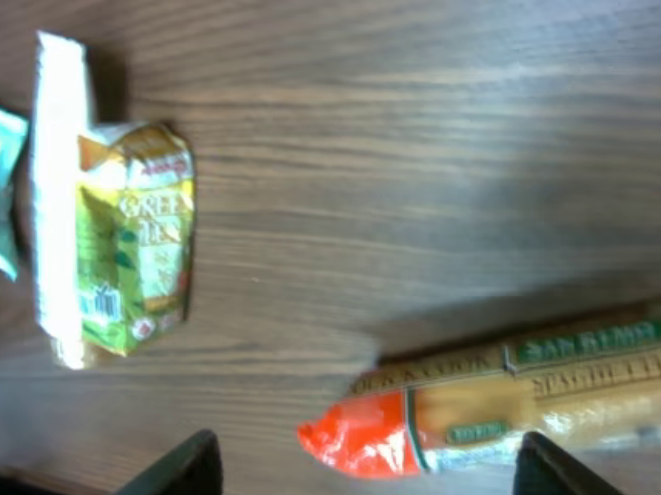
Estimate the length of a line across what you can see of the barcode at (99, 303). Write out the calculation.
Real size: about 2.2 cm
Edge pixels: (80, 303), (119, 303)
Size in the image = 119 - 80 = 39 px
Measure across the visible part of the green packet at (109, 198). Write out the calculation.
Real size: about 9.7 cm
Edge pixels: (34, 201), (192, 195)
Size in the image = sqrt((192 - 34)^2 + (201 - 195)^2) = 158 px
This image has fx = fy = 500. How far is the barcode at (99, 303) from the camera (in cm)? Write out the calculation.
Depth = focal length * real size / size in the image = 500 * 2.2 / 39 = 28.2 cm
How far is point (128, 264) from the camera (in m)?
0.299
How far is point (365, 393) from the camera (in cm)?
27.0
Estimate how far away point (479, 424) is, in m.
0.236
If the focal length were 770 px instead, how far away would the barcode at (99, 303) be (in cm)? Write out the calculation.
Depth = focal length * real size / size in the image = 770 * 2.2 / 39 = 43.4 cm
